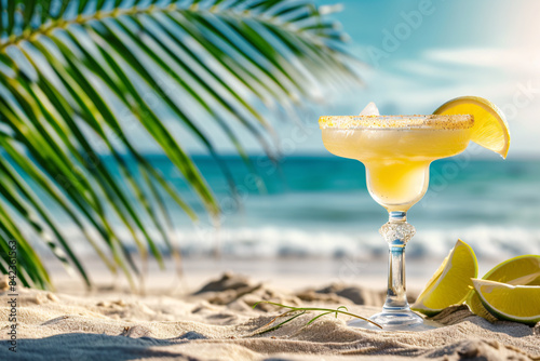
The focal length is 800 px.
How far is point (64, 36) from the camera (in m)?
0.55
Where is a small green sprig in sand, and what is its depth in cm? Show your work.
Pixel: (302, 311)
Opposite edges: (253, 307), (380, 325)
Apparent size = √((380 − 253)² + (325 − 307)²) = 128 px
True size ≈ 9.7 cm
Distance from the camera = focal length × true size / apparent size = 800 × 9.7 / 128 = 60.6 cm
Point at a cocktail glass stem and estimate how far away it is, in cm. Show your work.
Pixel: (396, 275)
Opposite edges: (396, 212), (396, 329)
Apparent size = 329 − 212 = 117 px
True size ≈ 8.8 cm
Distance from the camera = focal length × true size / apparent size = 800 × 8.8 / 117 = 60.2 cm
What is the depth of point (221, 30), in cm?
55.1
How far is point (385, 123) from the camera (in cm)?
58.0
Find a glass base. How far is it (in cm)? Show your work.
Pixel: (395, 321)
Opposite edges: (349, 321), (436, 324)
Apparent size = √((436 − 349)² + (324 − 321)²) = 87 px
True size ≈ 6.4 cm
Distance from the camera = focal length × true size / apparent size = 800 × 6.4 / 87 = 58.9 cm
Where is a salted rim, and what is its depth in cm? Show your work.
Pixel: (397, 121)
Opposite edges: (319, 122), (473, 121)
Apparent size = √((473 − 319)² + (122 − 121)²) = 154 px
True size ≈ 11.2 cm
Distance from the camera = focal length × true size / apparent size = 800 × 11.2 / 154 = 58.2 cm
